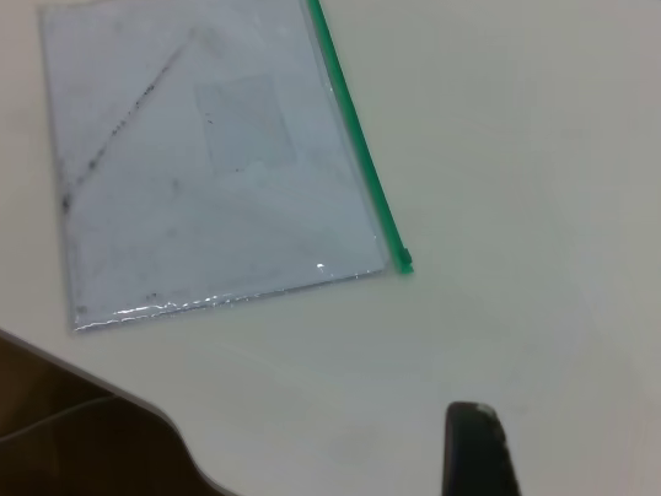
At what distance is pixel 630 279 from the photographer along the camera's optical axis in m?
0.54

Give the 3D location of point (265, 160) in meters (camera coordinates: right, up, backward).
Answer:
(-0.049, 0.066, -0.563)

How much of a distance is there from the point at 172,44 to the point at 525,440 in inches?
16.04

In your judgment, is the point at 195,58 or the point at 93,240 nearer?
the point at 93,240

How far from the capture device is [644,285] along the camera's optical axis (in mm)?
536

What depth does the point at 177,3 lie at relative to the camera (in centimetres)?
63.9

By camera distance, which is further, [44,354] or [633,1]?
[633,1]

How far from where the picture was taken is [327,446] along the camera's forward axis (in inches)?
17.98

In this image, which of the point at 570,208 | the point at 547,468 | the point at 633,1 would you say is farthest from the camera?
the point at 633,1

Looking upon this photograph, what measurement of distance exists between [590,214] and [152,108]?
342 mm

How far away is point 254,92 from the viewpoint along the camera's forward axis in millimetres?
596

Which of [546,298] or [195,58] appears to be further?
[195,58]

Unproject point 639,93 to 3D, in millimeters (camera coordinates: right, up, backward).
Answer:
(260, 130, -632)

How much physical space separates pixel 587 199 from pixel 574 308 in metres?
0.10

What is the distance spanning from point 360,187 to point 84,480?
0.81 metres

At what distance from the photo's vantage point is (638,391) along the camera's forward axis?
49.4 cm

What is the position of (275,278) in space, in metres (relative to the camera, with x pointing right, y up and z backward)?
(-0.038, -0.021, -0.513)

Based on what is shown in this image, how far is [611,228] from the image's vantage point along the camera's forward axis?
559 mm

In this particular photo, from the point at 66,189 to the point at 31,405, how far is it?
78.3 centimetres

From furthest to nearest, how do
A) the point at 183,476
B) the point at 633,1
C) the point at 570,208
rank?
1. the point at 183,476
2. the point at 633,1
3. the point at 570,208

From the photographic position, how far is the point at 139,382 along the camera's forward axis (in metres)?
0.47

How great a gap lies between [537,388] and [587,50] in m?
0.32

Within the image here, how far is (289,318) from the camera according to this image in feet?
1.64
